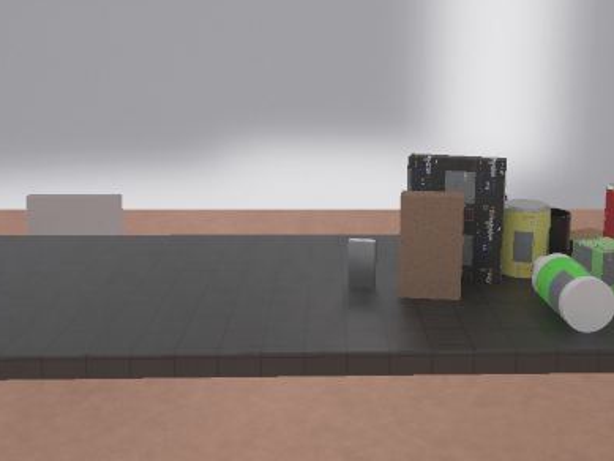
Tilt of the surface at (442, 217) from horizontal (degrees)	90
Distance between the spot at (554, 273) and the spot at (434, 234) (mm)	164
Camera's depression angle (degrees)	14
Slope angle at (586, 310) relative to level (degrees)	90
